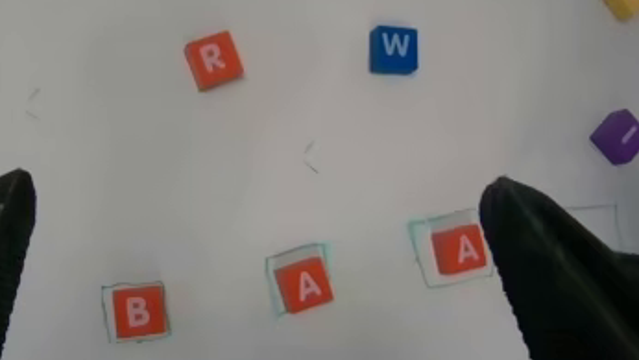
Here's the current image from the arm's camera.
Is pixel x=604, y=228 farther from the camera than pixel x=37, y=331, or is it the other way around?
Answer: My answer is pixel x=604, y=228.
Is pixel x=436, y=26 farther from the camera than pixel x=58, y=117, or is it the other way around?
Answer: My answer is pixel x=436, y=26.
How far does pixel x=573, y=34 lie from the point of view of this shot? (in cm)
Answer: Its depth is about 50.7 centimeters.
